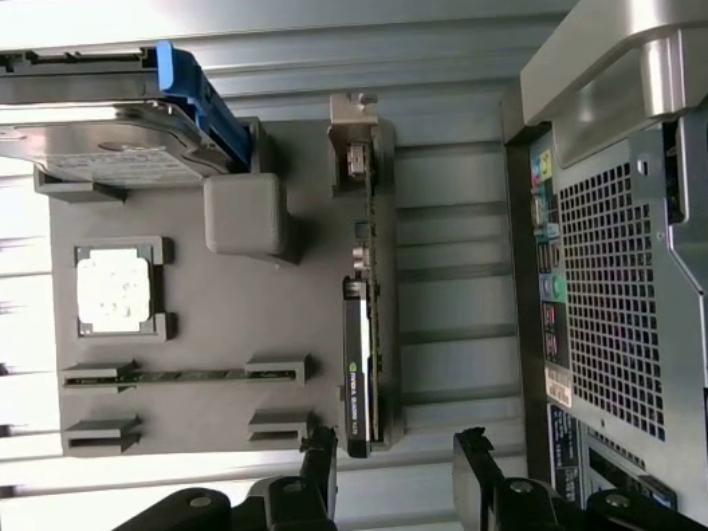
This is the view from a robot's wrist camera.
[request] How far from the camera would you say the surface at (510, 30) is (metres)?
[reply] 0.342 m
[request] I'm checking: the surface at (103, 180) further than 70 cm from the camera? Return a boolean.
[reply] false
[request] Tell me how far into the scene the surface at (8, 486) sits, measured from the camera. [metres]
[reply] 0.344 m
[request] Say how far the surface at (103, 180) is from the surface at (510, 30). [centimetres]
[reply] 26.6 cm
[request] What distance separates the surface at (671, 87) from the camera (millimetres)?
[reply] 180 mm
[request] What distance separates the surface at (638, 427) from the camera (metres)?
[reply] 0.215 m
